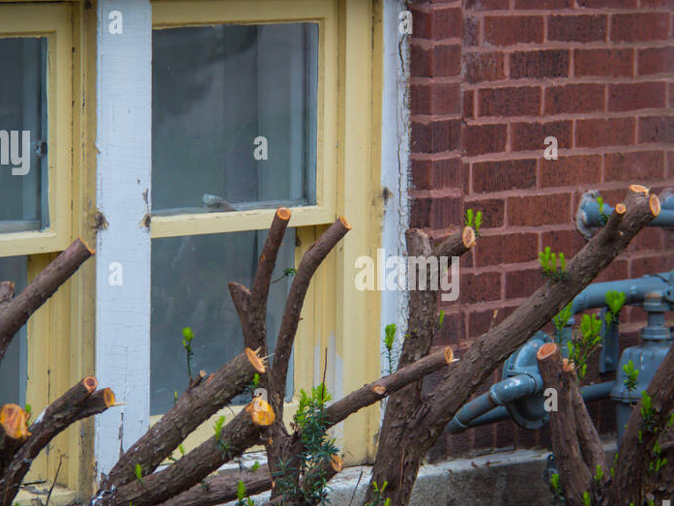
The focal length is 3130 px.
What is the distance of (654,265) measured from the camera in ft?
37.3

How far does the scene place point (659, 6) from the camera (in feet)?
36.4

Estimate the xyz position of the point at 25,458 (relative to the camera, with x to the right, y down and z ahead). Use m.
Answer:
(-0.75, 0.50, 7.57)

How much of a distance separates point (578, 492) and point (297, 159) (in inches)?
55.1

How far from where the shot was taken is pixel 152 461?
7.30 metres

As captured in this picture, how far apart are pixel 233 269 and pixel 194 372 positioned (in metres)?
0.35

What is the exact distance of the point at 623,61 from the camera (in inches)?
431

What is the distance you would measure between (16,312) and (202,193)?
9.27 feet

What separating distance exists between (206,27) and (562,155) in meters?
1.66

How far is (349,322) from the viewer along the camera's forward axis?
402 inches

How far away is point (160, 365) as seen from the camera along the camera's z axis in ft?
32.4

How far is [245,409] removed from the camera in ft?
22.5

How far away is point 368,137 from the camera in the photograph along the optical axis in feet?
33.3

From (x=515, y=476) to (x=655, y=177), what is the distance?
1.26m

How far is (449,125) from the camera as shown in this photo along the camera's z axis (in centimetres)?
1012

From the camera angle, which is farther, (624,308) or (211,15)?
(624,308)

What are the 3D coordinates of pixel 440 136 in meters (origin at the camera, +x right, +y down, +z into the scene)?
(0.33, -0.37, 10.08)

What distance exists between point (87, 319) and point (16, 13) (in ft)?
3.18

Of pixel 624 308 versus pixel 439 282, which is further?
pixel 624 308

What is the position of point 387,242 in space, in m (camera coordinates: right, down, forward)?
(0.16, -0.03, 10.23)
